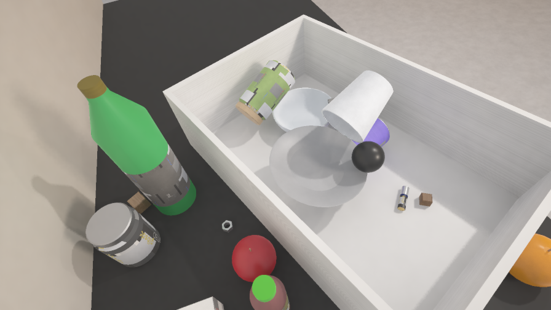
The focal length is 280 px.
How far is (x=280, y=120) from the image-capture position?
2.308ft

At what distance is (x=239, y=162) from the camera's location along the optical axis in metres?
0.45

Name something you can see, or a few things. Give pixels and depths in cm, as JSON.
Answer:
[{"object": "block", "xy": [425, 199], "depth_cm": 53.5}, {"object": "jar", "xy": [123, 235], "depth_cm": 45.7}, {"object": "plate", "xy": [316, 166], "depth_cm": 54.1}, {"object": "battery", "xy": [403, 198], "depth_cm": 54.6}]

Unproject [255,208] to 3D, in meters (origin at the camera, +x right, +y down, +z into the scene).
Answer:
(-0.037, 0.100, 0.527)

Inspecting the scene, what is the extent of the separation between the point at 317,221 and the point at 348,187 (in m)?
0.10

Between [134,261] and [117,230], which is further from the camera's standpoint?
[134,261]

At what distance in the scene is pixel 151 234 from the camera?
525 mm

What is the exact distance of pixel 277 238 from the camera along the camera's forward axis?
0.53 m

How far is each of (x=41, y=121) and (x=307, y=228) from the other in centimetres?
55.0

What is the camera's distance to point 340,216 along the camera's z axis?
551 mm

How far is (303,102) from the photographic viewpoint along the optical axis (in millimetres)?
736

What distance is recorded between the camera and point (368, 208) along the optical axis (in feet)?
1.82

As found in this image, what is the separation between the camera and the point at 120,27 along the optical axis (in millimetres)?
1142

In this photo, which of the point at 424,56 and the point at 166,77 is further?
the point at 424,56

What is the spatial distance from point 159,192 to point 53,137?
258mm

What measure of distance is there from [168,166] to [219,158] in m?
0.09

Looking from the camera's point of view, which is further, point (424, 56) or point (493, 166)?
point (424, 56)

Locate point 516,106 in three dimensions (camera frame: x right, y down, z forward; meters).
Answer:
(1.426, -0.289, 1.675)
